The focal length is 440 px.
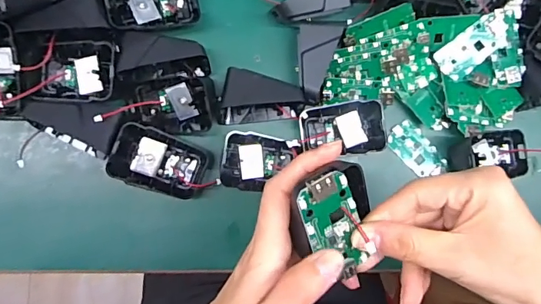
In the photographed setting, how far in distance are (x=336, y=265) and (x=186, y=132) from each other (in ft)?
0.612

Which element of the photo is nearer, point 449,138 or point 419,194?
point 419,194

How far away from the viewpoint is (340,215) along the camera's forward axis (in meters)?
0.229

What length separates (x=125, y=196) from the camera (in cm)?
37.4

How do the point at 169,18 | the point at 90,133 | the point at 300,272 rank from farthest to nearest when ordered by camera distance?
the point at 169,18
the point at 90,133
the point at 300,272

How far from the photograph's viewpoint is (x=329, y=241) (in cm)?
23.0

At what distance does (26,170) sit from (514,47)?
42.7cm

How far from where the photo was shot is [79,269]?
0.363 m

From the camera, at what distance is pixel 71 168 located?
14.92 inches

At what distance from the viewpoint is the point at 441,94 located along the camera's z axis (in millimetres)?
385

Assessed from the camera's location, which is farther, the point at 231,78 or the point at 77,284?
the point at 77,284

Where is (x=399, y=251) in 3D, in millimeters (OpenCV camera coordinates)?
(67, 52, 225)

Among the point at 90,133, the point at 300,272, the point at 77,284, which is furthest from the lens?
the point at 77,284

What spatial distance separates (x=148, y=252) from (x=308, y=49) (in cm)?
21.1

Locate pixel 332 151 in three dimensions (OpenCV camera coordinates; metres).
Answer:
(0.034, 0.000, 0.236)

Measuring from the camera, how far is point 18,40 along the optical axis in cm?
34.7

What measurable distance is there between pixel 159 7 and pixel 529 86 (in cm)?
32.7

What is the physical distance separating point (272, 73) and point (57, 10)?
0.565ft

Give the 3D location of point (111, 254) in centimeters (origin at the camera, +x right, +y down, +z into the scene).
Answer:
(-12.5, 8.1, 36.6)

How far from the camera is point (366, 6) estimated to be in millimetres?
392

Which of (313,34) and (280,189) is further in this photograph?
(313,34)

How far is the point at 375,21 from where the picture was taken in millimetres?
370

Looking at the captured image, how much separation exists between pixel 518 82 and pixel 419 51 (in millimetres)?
95
